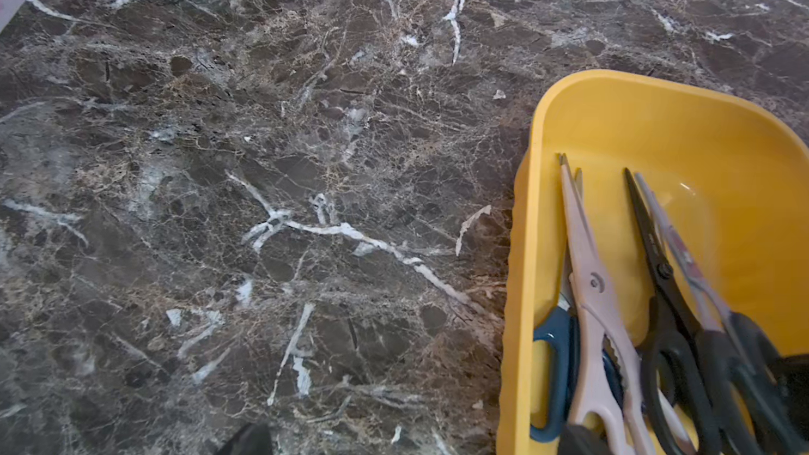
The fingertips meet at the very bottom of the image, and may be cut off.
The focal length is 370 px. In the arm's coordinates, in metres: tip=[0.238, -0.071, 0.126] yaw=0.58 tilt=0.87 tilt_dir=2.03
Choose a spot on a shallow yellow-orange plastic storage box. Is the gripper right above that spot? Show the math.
Shallow yellow-orange plastic storage box: at (731, 173)
Where the gripper would land: (384, 419)
Gap right in the picture: about 0.215 m
Gap up in the picture: about 0.135 m
Picture right, in the arm's axes = (cos(yaw), sin(yaw)) = (cos(0.58), sin(0.58)) = (0.836, 0.548)
Picture up, in the arm's axes = (-sin(yaw), cos(yaw)) = (-0.548, 0.836)
Move = gap right * picture right + gap up * picture up = 0.215 * (0.836, 0.548) + 0.135 * (-0.548, 0.836) = (0.106, 0.231) m
Goal = tip + move = (0.238, -0.071) + (0.106, 0.231) = (0.344, 0.160) m
Length of the move = sqrt(0.106^2 + 0.231^2) = 0.254 m
Lined up (within 0.02 m)? 0.254 >= 0.02, so no
